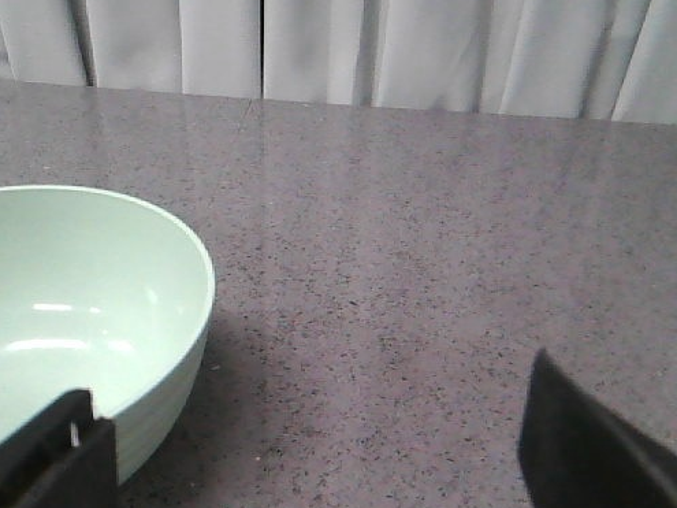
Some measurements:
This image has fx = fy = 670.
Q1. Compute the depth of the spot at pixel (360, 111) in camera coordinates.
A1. 74.6cm.

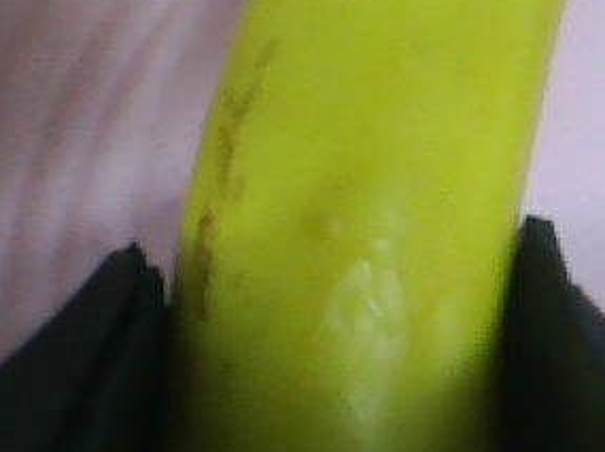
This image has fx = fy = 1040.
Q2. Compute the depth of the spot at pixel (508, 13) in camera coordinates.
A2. 11.8cm.

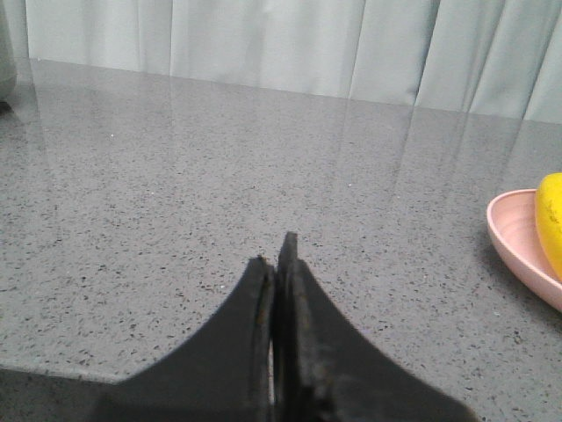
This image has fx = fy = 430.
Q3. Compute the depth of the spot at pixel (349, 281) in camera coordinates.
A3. 25.9cm.

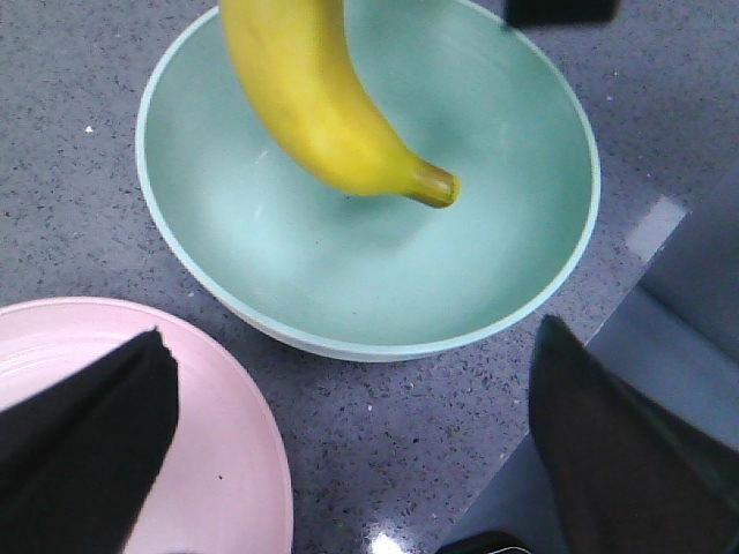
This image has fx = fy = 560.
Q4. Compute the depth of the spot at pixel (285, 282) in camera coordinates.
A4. 28.2cm.

